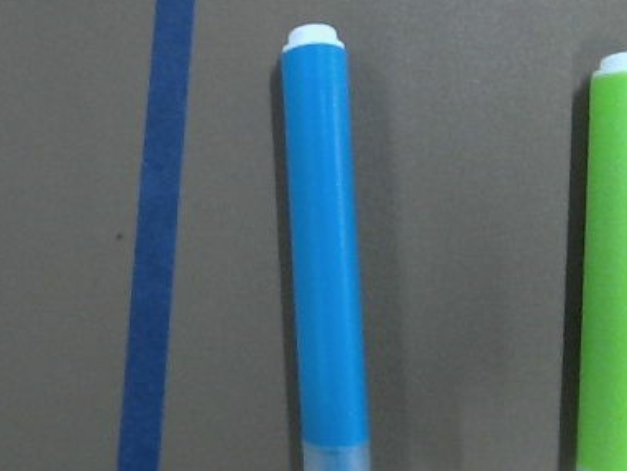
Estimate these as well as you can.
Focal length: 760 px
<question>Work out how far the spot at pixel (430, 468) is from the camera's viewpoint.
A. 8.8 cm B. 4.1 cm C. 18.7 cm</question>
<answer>C.</answer>
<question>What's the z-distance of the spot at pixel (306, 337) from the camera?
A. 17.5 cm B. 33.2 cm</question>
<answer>A.</answer>
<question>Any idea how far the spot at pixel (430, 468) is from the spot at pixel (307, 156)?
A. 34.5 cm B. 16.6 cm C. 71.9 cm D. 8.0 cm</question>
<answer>D.</answer>
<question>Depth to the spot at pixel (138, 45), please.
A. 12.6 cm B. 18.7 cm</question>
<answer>B.</answer>
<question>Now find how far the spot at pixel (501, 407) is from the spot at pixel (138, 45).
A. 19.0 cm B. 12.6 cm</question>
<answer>B.</answer>
